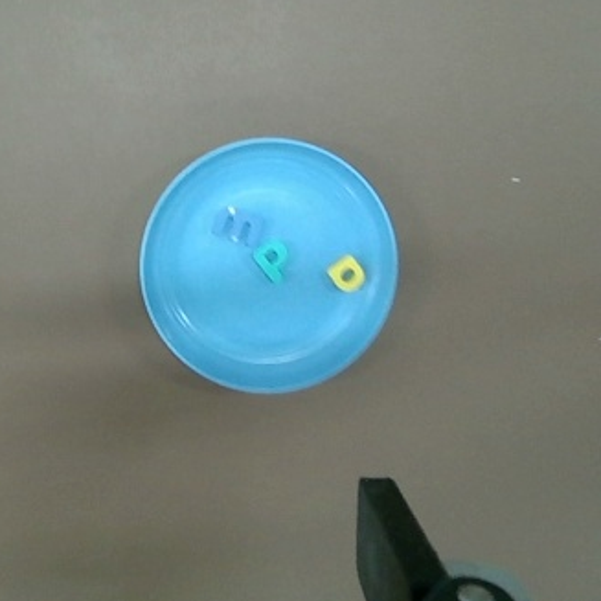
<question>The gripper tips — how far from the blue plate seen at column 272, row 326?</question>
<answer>About 16.2 in.</answer>
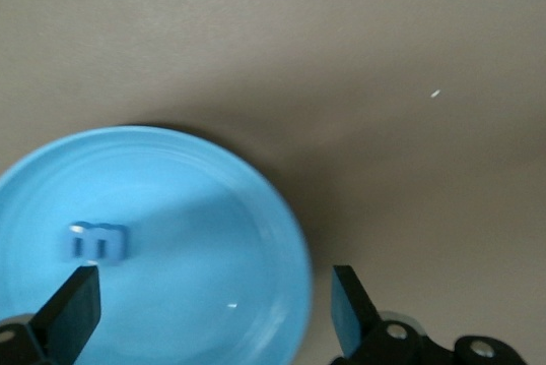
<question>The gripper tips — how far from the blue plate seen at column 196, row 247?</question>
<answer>About 3.0 in.</answer>
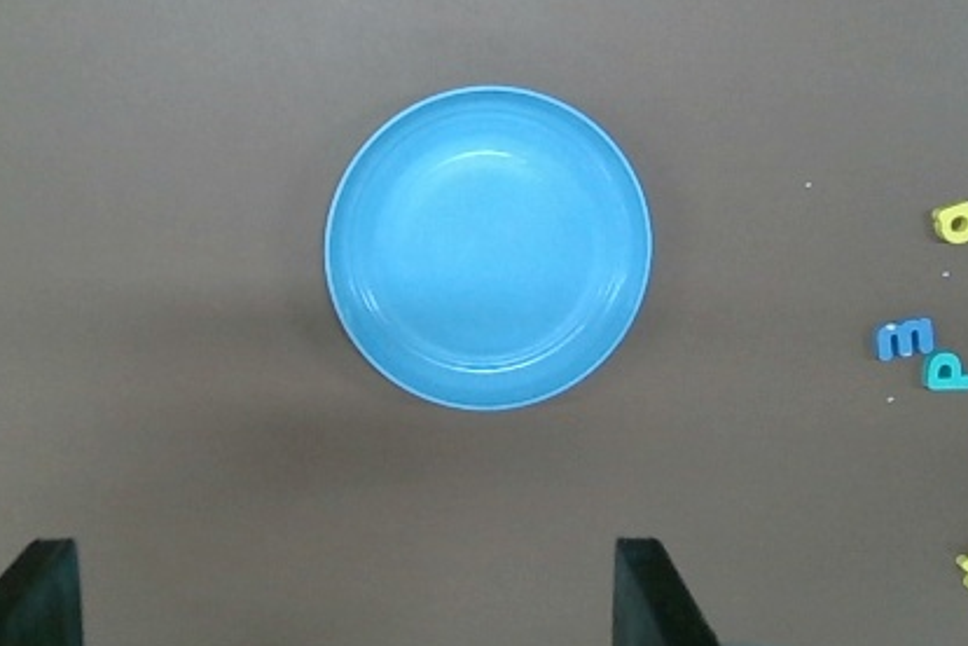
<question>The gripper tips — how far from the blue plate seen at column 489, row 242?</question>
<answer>About 16.0 in.</answer>
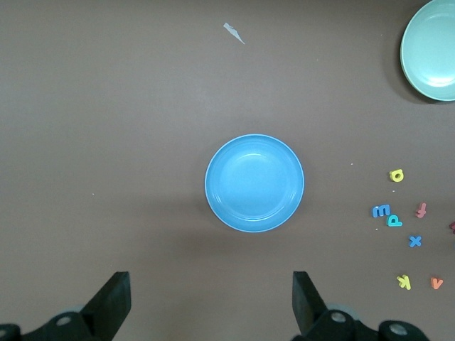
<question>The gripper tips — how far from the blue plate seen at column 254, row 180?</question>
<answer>About 16.0 in.</answer>
